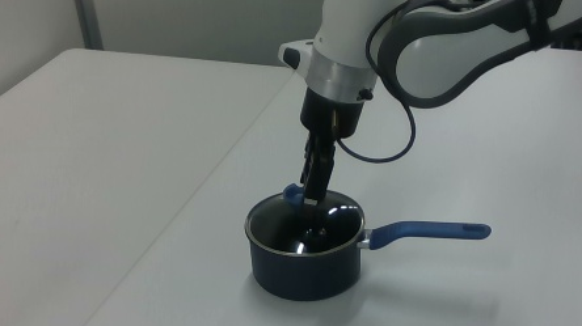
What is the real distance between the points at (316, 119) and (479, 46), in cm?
23.8
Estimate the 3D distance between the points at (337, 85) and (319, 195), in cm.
14.3
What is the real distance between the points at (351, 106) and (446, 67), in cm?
18.2
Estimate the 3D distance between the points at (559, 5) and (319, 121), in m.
0.311
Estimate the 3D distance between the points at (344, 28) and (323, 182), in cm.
19.1
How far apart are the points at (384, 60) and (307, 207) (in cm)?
25.1
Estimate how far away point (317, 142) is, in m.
1.002
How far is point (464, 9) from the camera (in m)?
0.881
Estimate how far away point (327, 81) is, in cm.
94.6
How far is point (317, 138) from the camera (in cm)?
99.6
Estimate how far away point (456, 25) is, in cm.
80.8
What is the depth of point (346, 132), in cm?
99.6
